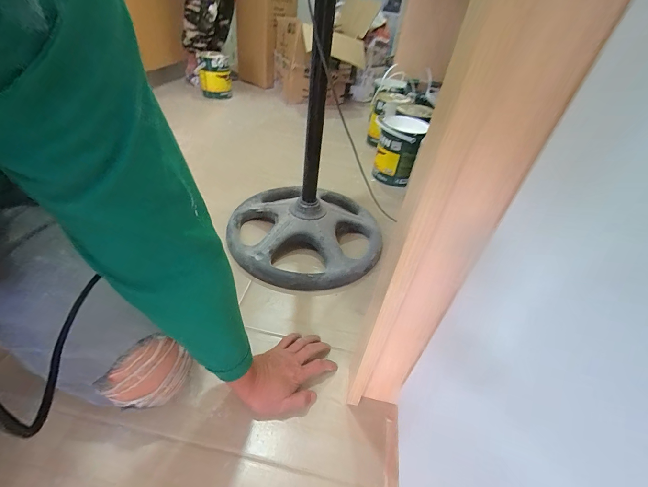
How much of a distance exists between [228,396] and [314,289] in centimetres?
27.3

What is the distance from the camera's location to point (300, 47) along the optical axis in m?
1.659

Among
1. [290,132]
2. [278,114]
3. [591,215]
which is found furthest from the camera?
[278,114]

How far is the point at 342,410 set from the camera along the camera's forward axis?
1.636ft

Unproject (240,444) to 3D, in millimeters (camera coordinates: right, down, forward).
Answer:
(-125, 299, 447)

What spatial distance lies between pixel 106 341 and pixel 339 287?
44.7 cm

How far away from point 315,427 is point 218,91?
1.826 metres

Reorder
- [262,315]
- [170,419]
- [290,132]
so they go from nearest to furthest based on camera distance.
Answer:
1. [170,419]
2. [262,315]
3. [290,132]

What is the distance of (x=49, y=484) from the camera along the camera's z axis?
0.391m

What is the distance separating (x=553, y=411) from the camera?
16.34 inches

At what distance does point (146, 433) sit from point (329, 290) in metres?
0.409

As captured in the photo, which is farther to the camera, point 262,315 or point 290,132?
point 290,132

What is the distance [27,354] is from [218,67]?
1743 millimetres

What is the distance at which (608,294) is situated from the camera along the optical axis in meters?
0.365

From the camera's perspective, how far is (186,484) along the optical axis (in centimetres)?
40.4

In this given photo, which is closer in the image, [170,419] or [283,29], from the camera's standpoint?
[170,419]

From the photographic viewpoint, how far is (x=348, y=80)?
1.936 metres

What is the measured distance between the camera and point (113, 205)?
0.705 feet

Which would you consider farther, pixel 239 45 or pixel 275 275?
pixel 239 45

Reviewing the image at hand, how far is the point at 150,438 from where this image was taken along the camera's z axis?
442 millimetres

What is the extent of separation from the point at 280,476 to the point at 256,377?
0.442 feet

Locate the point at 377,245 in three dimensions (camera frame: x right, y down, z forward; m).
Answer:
(0.141, 0.004, 0.786)

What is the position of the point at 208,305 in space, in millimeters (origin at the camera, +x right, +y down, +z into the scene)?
(-127, 68, 331)
